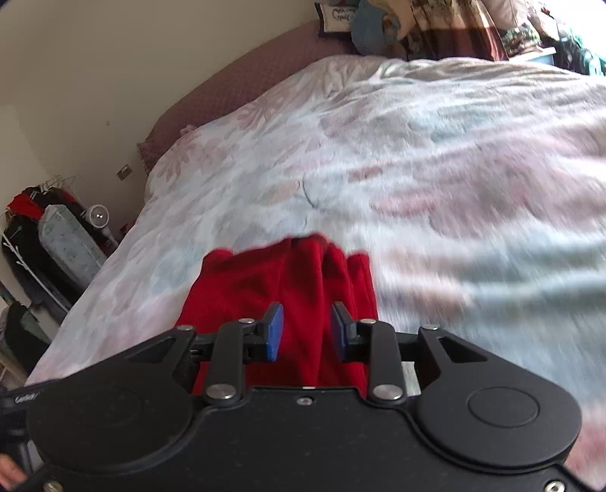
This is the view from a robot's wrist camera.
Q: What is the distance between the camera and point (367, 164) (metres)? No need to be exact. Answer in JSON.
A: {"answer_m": 0.43}
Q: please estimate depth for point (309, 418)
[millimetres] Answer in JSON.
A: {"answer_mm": 50}
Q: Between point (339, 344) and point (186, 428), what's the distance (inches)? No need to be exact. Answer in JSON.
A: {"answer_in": 3}
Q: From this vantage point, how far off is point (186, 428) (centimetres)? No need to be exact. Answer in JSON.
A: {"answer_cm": 4}
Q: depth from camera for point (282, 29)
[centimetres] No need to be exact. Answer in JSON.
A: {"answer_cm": 157}
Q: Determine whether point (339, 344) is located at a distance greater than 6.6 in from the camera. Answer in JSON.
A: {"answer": false}
